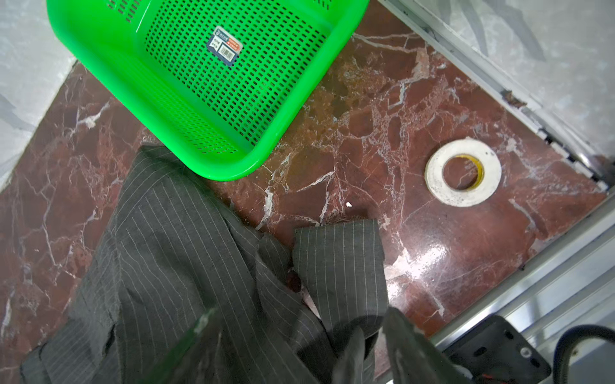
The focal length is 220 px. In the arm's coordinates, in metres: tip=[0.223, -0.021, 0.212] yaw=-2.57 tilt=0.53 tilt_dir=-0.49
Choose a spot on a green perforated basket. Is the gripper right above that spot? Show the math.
Green perforated basket: pixel (218, 111)
Spot straight below the gripper: (337, 236)
Error right in the picture: about -0.179 m
Error up in the picture: about 0.167 m
Picture right, in the arm's axes = (cos(yaw), sin(yaw)) = (cos(-2.57), sin(-2.57)) = (-0.841, -0.541)
Picture up, in the arm's axes = (-sin(yaw), cos(yaw)) = (0.541, -0.841)
Move = error right * picture right + error up * picture up = -0.179 * (-0.841, -0.541) + 0.167 * (0.541, -0.841) = (0.241, -0.044) m
New position = tip + move = (0.223, -0.021) + (0.241, -0.044) = (0.464, -0.065) m
Distance to move = sqrt(0.241^2 + (-0.044)^2) = 0.245 m
Lined up (within 0.02 m)? 0.245 >= 0.02, so no
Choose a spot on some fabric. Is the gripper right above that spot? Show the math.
Fabric: pixel (180, 261)
Spot straight below the gripper: (337, 236)
Error right in the picture: about -0.214 m
Error up in the picture: about -0.041 m
Picture right, in the arm's axes = (cos(yaw), sin(yaw)) = (cos(-2.57), sin(-2.57)) = (-0.841, -0.541)
Picture up, in the arm's axes = (-sin(yaw), cos(yaw)) = (0.541, -0.841)
Move = error right * picture right + error up * picture up = -0.214 * (-0.841, -0.541) + (-0.041) * (0.541, -0.841) = (0.158, 0.150) m
New position = tip + move = (0.223, -0.021) + (0.158, 0.150) = (0.381, 0.129) m
Distance to move = sqrt(0.158^2 + 0.150^2) = 0.218 m
Lined up (within 0.02 m)? 0.218 >= 0.02, so no
